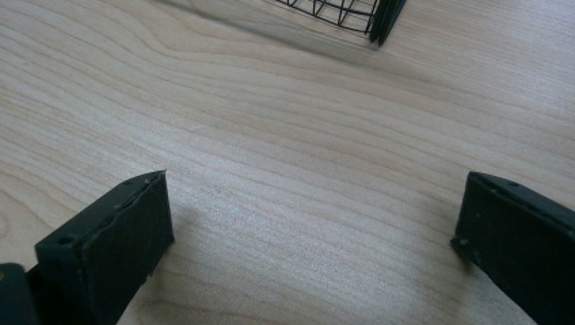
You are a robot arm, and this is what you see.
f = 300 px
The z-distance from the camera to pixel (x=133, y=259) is 6.7 cm.
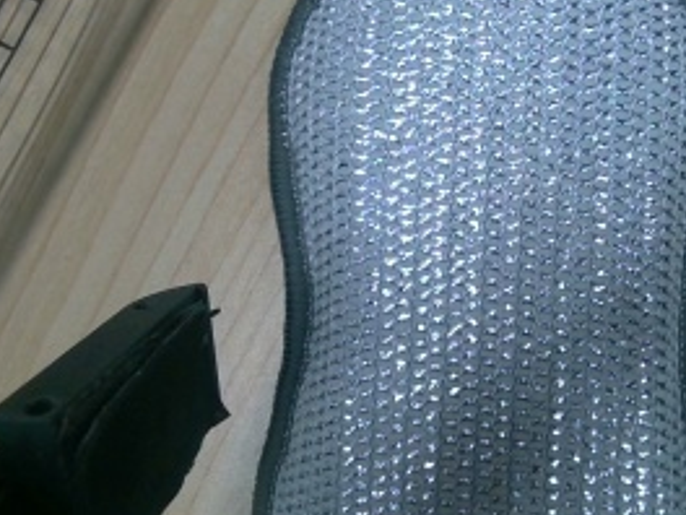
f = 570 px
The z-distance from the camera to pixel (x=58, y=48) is 15.5 cm.
